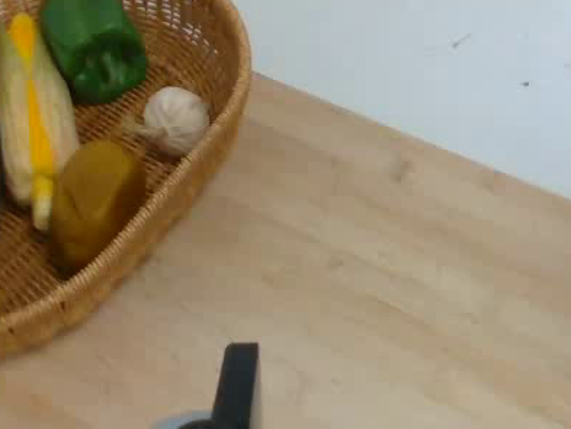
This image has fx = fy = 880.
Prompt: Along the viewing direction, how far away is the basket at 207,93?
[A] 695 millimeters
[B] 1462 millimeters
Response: A

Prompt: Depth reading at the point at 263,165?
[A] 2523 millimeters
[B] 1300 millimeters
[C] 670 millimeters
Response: C

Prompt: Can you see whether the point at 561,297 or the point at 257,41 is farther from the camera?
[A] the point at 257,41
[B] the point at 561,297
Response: A

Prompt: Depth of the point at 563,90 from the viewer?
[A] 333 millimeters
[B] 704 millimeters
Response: B

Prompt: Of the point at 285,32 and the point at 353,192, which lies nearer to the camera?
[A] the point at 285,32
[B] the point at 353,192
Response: B

